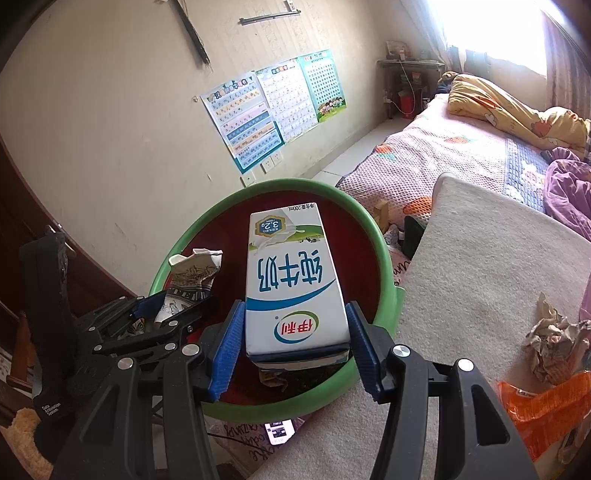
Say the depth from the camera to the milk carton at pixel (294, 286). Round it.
about 12 cm
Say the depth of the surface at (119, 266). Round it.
about 102 cm
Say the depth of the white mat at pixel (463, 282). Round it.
about 17 cm
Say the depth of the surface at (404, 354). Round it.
about 7 cm
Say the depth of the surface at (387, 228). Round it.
about 73 cm
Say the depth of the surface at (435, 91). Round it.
about 179 cm
